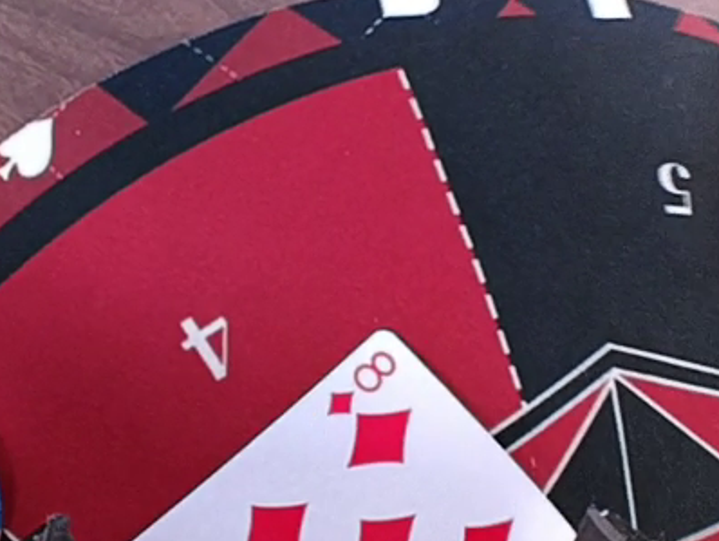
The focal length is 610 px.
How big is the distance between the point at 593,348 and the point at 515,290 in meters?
0.022

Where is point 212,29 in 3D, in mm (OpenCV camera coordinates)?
(-34, -56, 132)

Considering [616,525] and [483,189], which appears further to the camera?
[483,189]

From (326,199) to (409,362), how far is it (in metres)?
0.037

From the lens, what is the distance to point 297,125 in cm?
12.7

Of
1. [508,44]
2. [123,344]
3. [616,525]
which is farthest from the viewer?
[508,44]

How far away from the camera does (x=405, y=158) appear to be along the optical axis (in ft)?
0.421

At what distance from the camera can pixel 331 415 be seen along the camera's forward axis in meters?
0.114

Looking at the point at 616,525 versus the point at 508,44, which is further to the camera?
the point at 508,44

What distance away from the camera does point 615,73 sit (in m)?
0.142

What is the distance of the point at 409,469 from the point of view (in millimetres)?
113

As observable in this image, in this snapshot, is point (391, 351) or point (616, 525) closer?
point (616, 525)

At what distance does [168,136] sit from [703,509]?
146 millimetres

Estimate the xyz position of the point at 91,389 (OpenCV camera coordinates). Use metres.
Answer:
(-0.051, 0.023, 0.109)

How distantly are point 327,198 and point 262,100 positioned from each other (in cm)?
2.6

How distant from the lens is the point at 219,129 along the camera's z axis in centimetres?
12.4

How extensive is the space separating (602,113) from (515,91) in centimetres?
2.3

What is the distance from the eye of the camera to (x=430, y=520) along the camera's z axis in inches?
4.37

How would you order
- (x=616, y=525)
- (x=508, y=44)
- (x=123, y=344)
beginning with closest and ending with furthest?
1. (x=616, y=525)
2. (x=123, y=344)
3. (x=508, y=44)

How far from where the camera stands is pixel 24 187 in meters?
0.116

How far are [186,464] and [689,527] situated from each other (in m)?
0.110

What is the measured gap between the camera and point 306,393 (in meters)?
0.115

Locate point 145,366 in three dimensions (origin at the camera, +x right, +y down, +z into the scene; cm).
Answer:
(-4.1, 1.9, 11.1)
